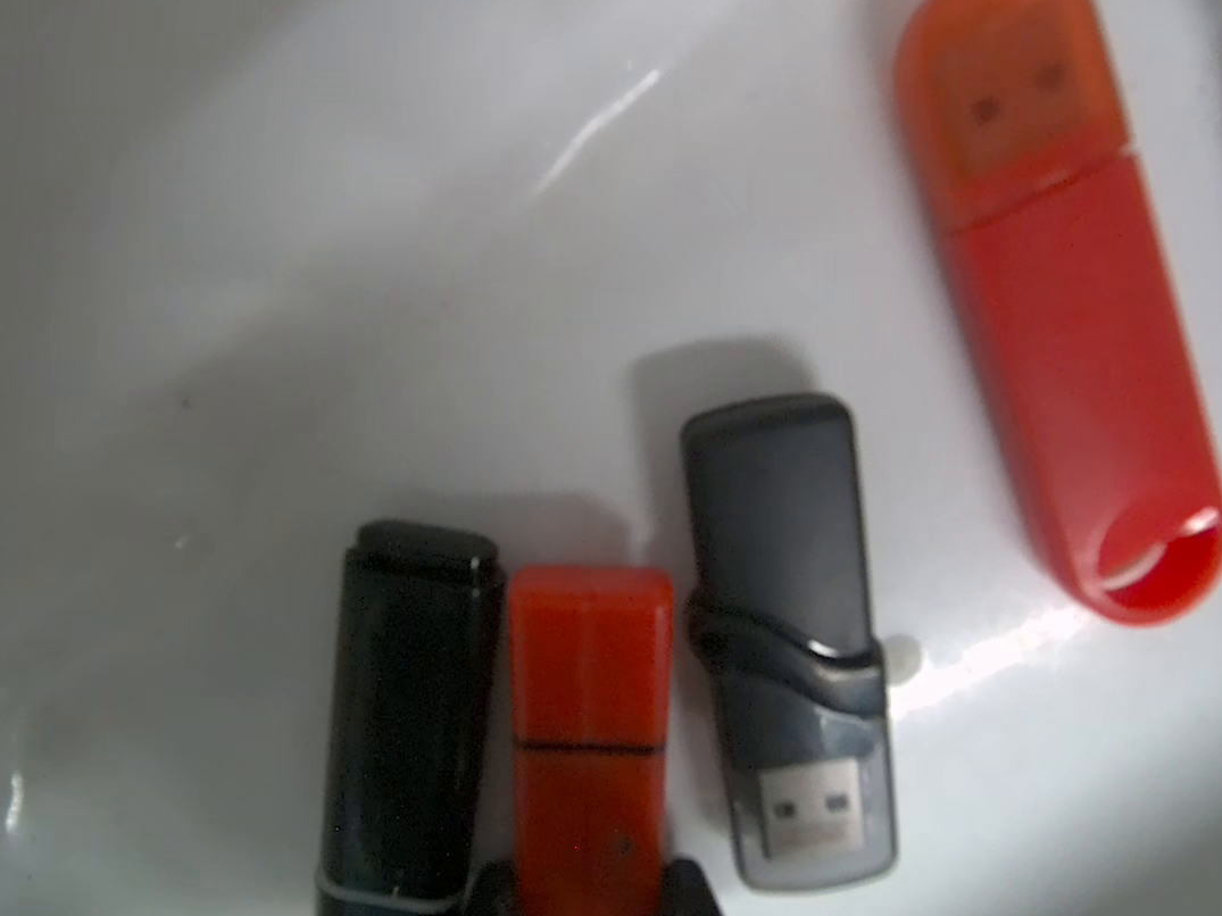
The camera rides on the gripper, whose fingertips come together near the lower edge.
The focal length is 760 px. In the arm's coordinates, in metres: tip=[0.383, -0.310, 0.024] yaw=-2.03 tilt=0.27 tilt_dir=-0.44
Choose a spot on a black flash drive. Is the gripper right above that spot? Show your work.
Black flash drive: at (784, 642)
Spot straight below the gripper: (618, 891)
Gap right in the image ≈ 0.018 m
Gap up in the image ≈ 0.034 m
Image right, in the arm's axes = (cos(yaw), sin(yaw)) = (cos(-2.03), sin(-2.03)) = (-0.443, -0.896)
Image up, in the arm's axes = (-sin(yaw), cos(yaw)) = (0.896, -0.443)
Move = gap right × image right + gap up × image up = 0.018 × (-0.443, -0.896) + 0.034 × (0.896, -0.443) = (0.022, -0.031) m
Target = tip + move = (0.383, -0.310) + (0.022, -0.031) = (0.405, -0.341) m
Distance to move = √(0.022² + (-0.031)²) = 0.038 m
Lined up (within 0.02 m)? 0.038 ≥ 0.02, so no
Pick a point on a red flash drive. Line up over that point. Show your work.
Red flash drive: at (1004, 74)
Spot straight below the gripper: (618, 891)
Gap right in the image ≈ 0.035 m
Gap up in the image ≈ 0.087 m
Image right, in the arm's axes = (cos(yaw), sin(yaw)) = (cos(-2.03), sin(-2.03)) = (-0.443, -0.896)
Image up, in the arm's axes = (-sin(yaw), cos(yaw)) = (0.896, -0.443)
Move = gap right × image right + gap up × image up = 0.035 × (-0.443, -0.896) + 0.087 × (0.896, -0.443) = (0.062, -0.070) m
Target = tip + move = (0.383, -0.310) + (0.062, -0.070) = (0.445, -0.380) m
Distance to move = √(0.062² + (-0.070)²) = 0.094 m
Lined up before moving (within 0.02 m)? 0.094 ≥ 0.02, so no
